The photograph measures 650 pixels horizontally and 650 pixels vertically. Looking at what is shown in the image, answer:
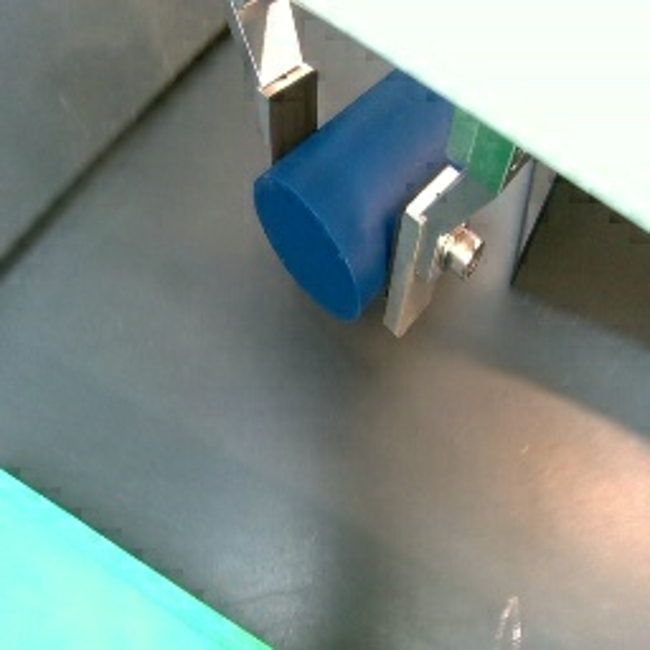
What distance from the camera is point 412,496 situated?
0.137 m

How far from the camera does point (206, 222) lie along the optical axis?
195 mm

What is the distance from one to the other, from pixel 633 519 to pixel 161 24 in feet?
0.949

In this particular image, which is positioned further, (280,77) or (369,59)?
(369,59)

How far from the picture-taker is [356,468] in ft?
0.464

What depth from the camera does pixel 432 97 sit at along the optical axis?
153 mm

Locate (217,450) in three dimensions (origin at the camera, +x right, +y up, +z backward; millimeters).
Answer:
(-37, -34, -145)

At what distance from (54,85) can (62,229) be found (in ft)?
0.179

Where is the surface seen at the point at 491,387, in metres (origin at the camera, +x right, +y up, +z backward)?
(0.068, -0.017, -0.154)

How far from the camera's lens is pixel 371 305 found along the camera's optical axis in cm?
17.2

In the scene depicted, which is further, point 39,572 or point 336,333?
point 336,333

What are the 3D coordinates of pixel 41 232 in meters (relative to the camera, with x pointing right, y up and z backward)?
(-0.135, 0.035, -0.193)

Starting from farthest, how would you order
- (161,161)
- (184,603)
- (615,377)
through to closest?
(161,161), (615,377), (184,603)

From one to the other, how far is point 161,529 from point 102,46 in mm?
193

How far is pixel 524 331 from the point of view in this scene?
0.165 m

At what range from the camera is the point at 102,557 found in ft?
0.272

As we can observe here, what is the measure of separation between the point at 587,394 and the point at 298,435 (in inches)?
4.40

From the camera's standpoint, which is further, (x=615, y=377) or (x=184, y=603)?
(x=615, y=377)

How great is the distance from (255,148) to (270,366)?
105 millimetres

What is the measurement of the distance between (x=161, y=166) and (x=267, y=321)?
0.100m

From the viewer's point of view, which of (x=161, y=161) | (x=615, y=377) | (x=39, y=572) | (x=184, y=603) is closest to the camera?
(x=184, y=603)

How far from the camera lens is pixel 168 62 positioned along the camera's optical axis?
236mm

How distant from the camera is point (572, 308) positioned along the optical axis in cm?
16.6
